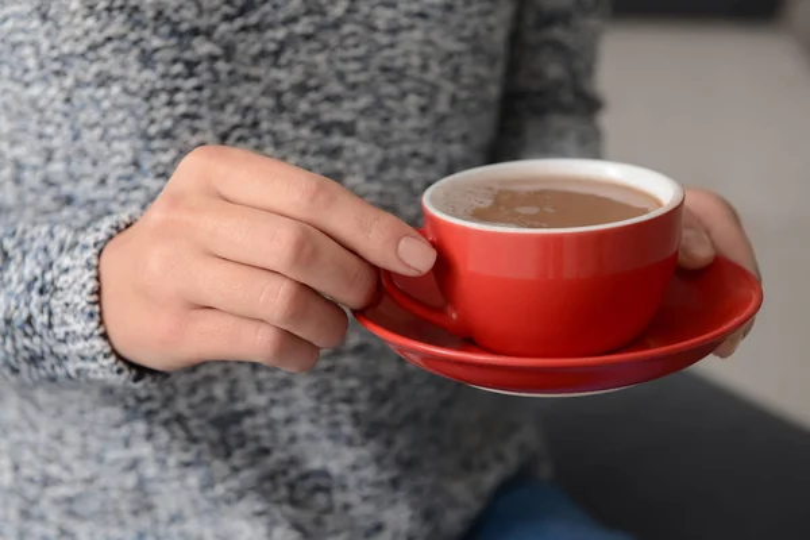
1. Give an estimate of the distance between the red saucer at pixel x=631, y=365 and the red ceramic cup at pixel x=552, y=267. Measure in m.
Around 0.045 m.
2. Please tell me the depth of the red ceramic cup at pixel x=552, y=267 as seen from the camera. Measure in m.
Somewhere near 0.539 m.
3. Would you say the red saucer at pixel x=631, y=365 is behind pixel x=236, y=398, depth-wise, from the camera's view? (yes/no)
no
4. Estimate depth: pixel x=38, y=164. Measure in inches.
It's 25.9 in away.
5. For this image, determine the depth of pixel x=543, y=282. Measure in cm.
Roughly 54.3 cm from the viewpoint.
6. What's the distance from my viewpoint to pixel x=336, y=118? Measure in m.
It's 0.682 m away.
